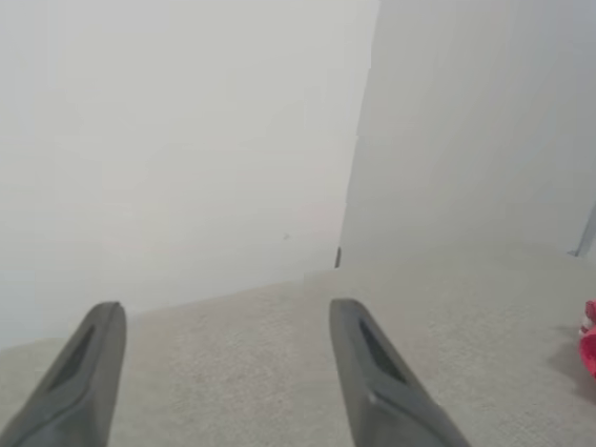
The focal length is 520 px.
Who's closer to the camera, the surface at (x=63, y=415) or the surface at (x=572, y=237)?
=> The surface at (x=63, y=415) is the nearer one.
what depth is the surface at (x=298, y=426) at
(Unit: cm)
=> It's about 26.8 cm away.
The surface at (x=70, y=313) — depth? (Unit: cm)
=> I'd say 53.9 cm.
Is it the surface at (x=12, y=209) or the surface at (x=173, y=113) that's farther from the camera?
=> I'd go with the surface at (x=173, y=113).
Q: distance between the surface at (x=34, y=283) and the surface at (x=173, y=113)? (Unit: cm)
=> 23.3 cm
